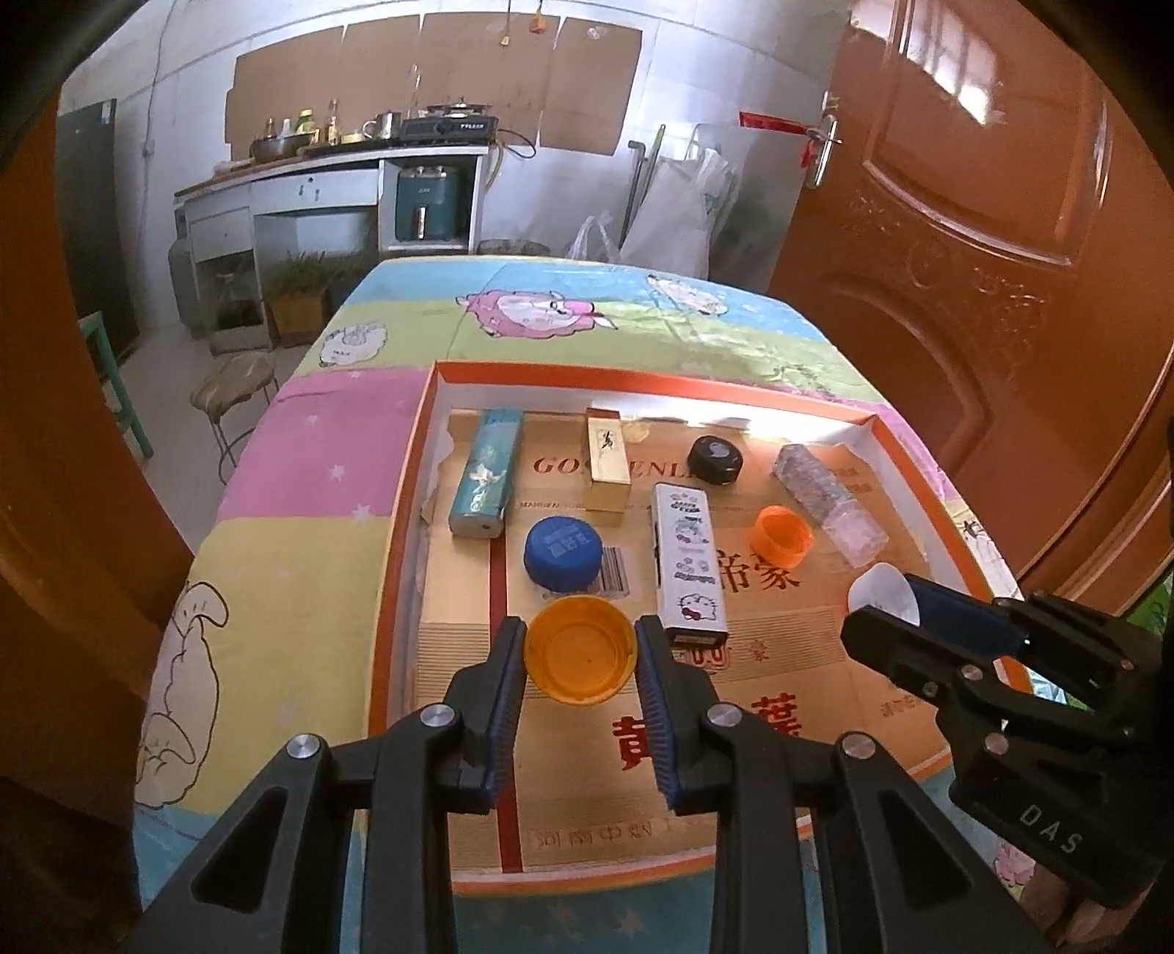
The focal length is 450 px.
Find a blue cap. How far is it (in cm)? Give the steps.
Position in the image: (564, 548)
Opposite edges: (524, 546), (601, 563)
Apparent size = √((601 - 524)² + (563 - 546)²) = 79 px
Real size ≈ 2.9 cm
Depth = focal length × real size / apparent size = 450 × 2.9 / 79 = 16.5 cm
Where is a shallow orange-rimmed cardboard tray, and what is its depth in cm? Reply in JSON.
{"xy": [585, 820], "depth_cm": 12.0}
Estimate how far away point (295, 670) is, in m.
0.132
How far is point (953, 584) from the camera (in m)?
0.202
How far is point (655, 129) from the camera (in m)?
1.389
